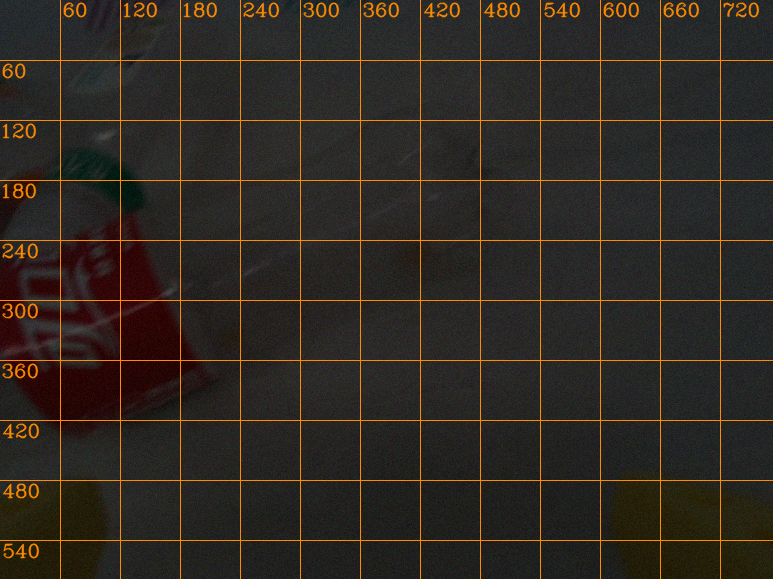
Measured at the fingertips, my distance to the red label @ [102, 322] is 3.6 inches.
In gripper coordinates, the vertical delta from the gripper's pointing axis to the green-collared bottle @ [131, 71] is 2.6 inches up.
